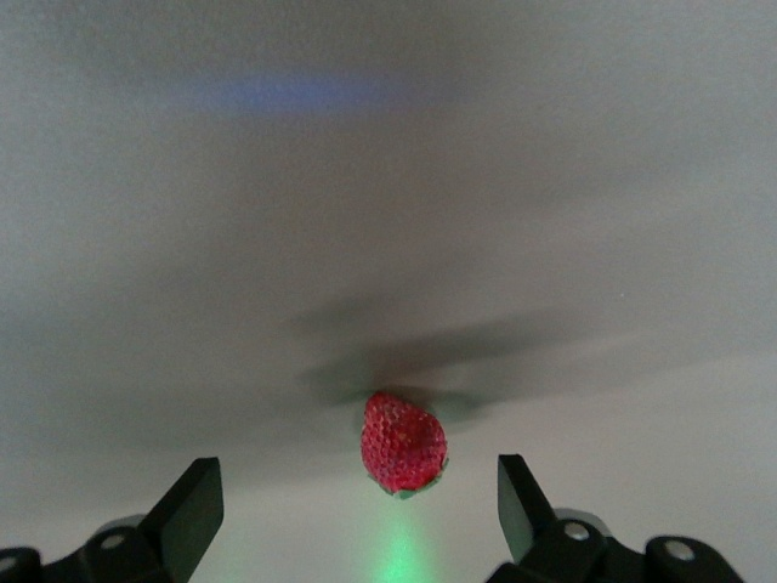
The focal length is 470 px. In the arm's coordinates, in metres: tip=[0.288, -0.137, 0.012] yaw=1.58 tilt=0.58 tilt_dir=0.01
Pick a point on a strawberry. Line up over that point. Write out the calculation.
Strawberry: at (404, 442)
Where the gripper would land: (361, 453)
Error right in the image ≈ 0.016 m
Error up in the image ≈ 0.013 m
Image right, in the arm's axes = (cos(yaw), sin(yaw)) = (cos(1.58), sin(1.58)) = (-0.009, 1.000)
Image up, in the arm's axes = (-sin(yaw), cos(yaw)) = (-1.000, -0.009)
Move = error right × image right + error up × image up = 0.016 × (-0.009, 1.000) + 0.013 × (-1.000, -0.009) = (-0.013, 0.016) m
Target = tip + move = (0.288, -0.137) + (-0.013, 0.016) = (0.275, -0.121) m
Distance to move = √((-0.013)² + 0.016²) = 0.021 m
Lined up already (within 0.02 m)? 0.021 ≥ 0.02, so no
